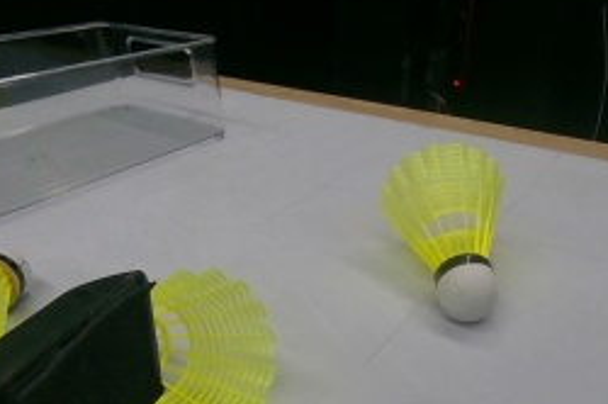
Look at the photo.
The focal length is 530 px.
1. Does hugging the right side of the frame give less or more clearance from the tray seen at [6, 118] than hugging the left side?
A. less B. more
B
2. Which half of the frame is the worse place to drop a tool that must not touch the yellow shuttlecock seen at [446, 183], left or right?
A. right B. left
A
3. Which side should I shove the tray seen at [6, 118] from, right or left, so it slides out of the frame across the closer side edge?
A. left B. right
B
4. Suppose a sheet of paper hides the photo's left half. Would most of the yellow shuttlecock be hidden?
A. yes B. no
B
